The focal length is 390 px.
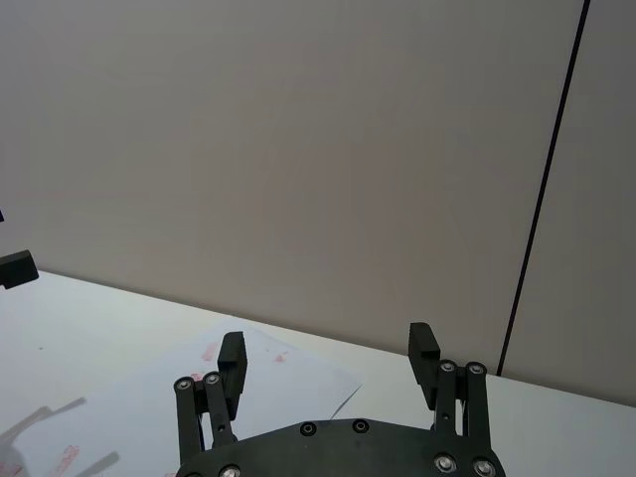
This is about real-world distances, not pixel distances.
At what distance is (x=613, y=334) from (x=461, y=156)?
0.25 m

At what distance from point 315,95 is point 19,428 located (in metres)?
0.43

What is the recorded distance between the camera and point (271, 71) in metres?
0.43

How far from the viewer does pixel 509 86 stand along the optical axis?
37.5 centimetres

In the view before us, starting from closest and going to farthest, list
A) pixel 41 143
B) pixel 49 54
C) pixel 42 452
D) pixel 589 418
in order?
pixel 42 452 < pixel 589 418 < pixel 49 54 < pixel 41 143

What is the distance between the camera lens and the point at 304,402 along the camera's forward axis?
394 millimetres

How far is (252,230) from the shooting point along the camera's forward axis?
1.630 feet

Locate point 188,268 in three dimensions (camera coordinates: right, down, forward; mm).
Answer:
(-183, 42, 543)

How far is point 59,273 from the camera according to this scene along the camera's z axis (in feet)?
2.02

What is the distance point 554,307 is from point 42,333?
1.954 feet

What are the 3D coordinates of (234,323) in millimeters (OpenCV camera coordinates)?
(-114, 112, 516)

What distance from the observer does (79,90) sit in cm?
50.7

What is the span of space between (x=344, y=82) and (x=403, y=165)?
10.9cm

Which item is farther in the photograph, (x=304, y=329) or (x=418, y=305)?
(x=304, y=329)

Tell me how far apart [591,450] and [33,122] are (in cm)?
77.1

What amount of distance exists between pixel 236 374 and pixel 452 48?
36.6cm

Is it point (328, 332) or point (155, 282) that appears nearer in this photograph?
point (328, 332)

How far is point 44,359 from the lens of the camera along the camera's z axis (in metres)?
0.43

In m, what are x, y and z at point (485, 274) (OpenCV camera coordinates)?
(0.184, 0.040, 0.432)

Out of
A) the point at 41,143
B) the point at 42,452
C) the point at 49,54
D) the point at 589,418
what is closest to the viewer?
the point at 42,452

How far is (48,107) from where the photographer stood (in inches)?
20.83

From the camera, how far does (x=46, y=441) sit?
33.9cm

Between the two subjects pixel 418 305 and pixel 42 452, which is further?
pixel 418 305
